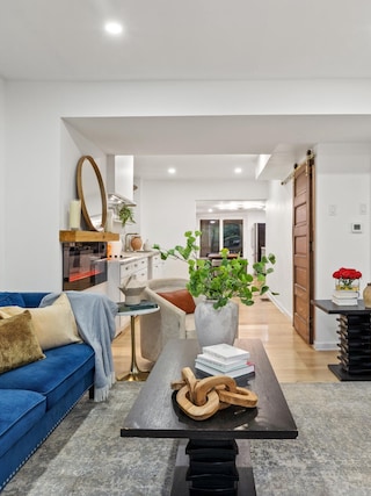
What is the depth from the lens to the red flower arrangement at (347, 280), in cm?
338.9
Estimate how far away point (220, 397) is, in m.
1.53
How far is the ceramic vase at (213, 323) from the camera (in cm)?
211.1
